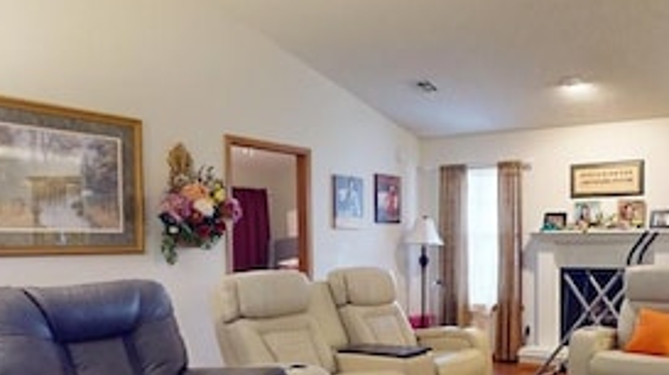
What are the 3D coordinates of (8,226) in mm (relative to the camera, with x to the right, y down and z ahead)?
(-1741, 260, 4257)

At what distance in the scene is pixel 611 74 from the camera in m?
4.88

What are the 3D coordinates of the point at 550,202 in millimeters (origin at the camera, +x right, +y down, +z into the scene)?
(2098, 129, 6137)

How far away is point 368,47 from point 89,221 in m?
2.29

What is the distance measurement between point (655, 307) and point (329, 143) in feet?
10.2

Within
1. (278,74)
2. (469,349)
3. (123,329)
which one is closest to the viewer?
(123,329)

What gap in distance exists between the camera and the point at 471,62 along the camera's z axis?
16.9ft

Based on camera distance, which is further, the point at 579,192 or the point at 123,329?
the point at 579,192

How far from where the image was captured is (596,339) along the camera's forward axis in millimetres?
4056

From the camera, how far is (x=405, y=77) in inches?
223

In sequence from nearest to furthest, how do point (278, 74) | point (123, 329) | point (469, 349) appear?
1. point (123, 329)
2. point (469, 349)
3. point (278, 74)

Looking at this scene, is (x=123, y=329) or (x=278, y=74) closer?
(x=123, y=329)

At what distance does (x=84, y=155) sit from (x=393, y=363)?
232cm

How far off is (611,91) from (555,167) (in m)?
1.13

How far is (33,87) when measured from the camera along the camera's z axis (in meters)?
4.41

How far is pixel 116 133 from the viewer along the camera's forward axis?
4735 millimetres

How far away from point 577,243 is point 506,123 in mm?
1346

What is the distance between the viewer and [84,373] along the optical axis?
9.69 feet

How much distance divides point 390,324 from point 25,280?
2095 mm

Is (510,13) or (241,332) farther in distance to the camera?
(510,13)

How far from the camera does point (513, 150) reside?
21.0ft

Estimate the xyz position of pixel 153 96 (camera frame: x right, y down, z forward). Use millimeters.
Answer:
(-1118, -565, 4928)

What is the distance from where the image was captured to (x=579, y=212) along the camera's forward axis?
5.93 meters
